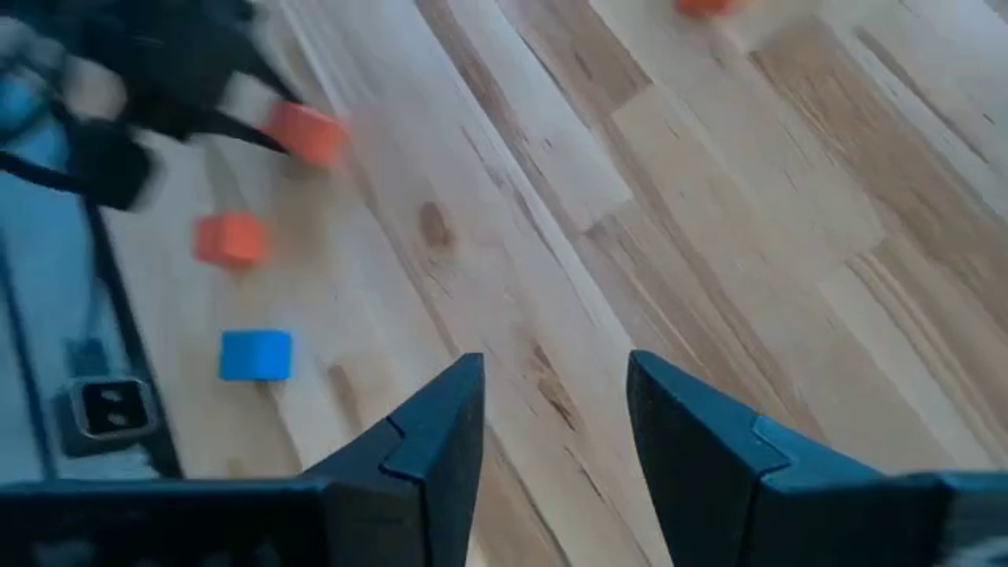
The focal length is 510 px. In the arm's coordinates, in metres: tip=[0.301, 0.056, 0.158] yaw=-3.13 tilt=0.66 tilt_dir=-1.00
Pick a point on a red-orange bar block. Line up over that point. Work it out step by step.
Red-orange bar block: pixel (229, 246)
Spot straight below the gripper: (656, 378)
Offset right in the picture ≈ -0.268 m
Offset up in the picture ≈ 0.086 m
Picture right, in the arm's axes = (cos(yaw), sin(yaw)) = (cos(-3.13), sin(-3.13)) = (-1.000, -0.012)
Picture up, in the arm's axes = (-sin(yaw), cos(yaw)) = (0.012, -1.000)
Move = offset right × picture right + offset up × picture up = -0.268 × (-1.000, -0.012) + 0.086 × (0.012, -1.000) = (0.269, -0.083) m
Target = tip + move = (0.301, 0.056) + (0.269, -0.083) = (0.570, -0.027) m
Distance to move = √(0.269² + (-0.083)²) = 0.282 m
Lined up already (within 0.02 m)? 0.282 ≥ 0.02, so no
